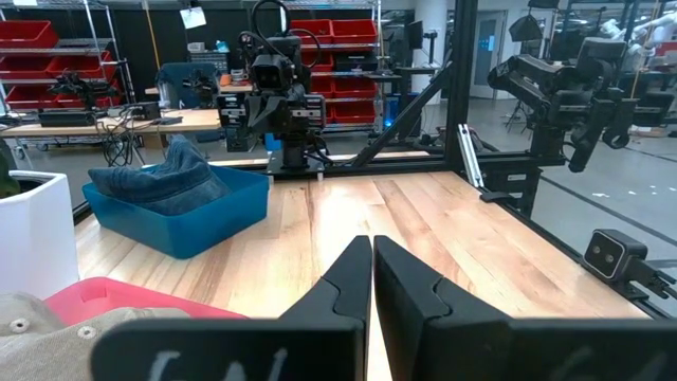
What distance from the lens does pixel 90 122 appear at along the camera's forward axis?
199.4 cm

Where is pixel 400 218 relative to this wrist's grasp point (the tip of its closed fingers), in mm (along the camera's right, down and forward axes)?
(90, 23, 473)

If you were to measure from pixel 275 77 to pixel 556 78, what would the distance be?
584mm

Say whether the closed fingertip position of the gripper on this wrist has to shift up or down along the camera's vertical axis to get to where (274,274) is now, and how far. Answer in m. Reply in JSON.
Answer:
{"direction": "down", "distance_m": 0.084}

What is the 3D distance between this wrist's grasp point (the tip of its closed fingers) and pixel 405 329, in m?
0.04

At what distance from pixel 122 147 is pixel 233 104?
6.101 feet

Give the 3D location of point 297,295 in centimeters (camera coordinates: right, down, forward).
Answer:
(-5.1, 11.9, 39.9)

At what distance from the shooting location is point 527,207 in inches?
34.36

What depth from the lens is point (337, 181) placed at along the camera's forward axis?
763mm

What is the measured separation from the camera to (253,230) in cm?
55.0

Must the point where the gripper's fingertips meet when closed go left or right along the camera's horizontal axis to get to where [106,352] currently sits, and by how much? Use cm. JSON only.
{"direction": "left", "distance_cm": 3.4}

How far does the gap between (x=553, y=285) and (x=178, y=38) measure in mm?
5383

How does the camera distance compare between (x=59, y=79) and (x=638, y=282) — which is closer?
(x=638, y=282)

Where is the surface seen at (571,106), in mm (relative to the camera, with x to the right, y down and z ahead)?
(463, -176, 682)

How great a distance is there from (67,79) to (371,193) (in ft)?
8.71

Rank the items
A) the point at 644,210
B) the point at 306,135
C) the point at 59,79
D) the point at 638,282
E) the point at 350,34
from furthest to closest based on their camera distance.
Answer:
the point at 350,34 > the point at 644,210 > the point at 59,79 > the point at 306,135 > the point at 638,282

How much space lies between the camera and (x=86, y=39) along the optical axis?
418.9 centimetres

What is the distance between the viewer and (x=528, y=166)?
83.9 cm

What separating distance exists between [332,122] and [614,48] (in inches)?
175.16

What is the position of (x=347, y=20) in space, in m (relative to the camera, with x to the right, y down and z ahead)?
(0.087, -2.398, 4.718)

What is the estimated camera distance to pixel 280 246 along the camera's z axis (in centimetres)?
50.2

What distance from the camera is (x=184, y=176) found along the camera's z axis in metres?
0.51

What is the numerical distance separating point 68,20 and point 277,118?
17.142ft

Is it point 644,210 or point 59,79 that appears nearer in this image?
point 59,79

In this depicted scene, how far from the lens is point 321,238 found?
1.706 feet

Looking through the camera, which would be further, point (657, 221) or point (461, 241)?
point (657, 221)

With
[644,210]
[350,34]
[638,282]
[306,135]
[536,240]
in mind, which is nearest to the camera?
[638,282]
